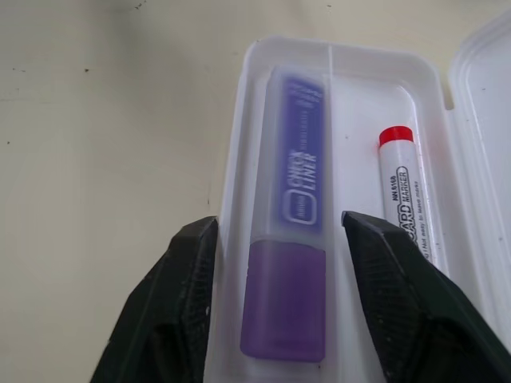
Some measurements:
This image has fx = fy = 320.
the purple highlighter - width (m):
0.024
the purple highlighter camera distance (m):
0.092
